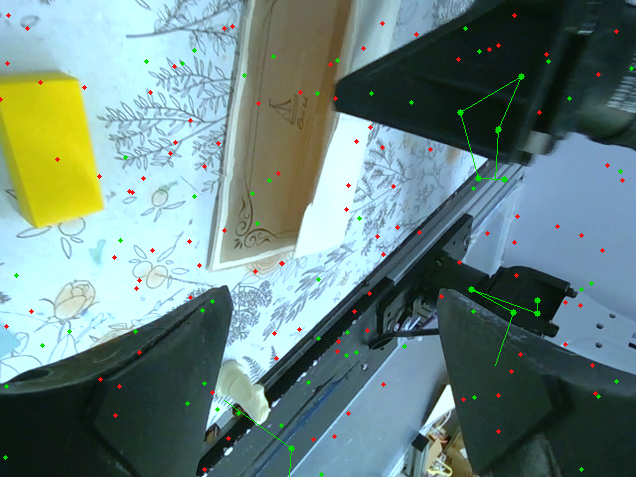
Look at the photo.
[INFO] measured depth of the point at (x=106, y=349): 3.6 inches.
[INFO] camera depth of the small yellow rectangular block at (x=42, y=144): 5.8 inches.
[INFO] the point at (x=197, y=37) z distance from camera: 7.4 inches.
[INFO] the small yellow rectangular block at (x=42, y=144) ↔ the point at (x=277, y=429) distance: 12.4 inches.
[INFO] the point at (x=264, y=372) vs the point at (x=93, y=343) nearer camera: The point at (x=93, y=343).
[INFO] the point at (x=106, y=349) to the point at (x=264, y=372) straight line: 9.9 inches.
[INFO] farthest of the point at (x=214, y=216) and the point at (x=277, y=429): The point at (x=277, y=429).
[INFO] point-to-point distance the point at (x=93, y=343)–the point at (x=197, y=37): 5.9 inches.
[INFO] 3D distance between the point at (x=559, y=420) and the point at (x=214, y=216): 7.7 inches.
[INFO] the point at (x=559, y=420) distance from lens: 2.6 inches.
